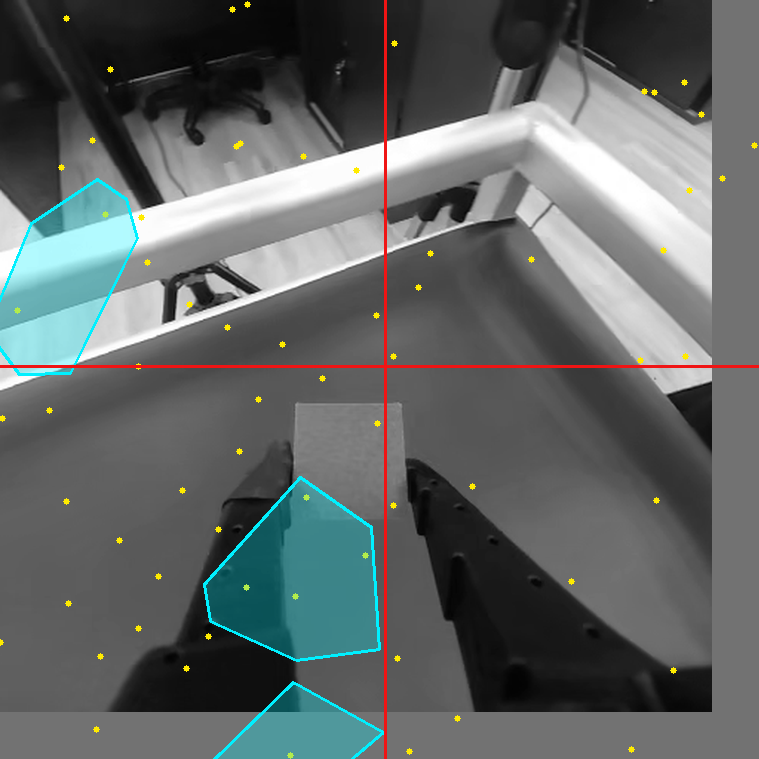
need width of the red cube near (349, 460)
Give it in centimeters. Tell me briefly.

3.8 centimeters, roughly.

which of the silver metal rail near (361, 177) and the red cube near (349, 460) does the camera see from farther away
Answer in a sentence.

The silver metal rail is further.

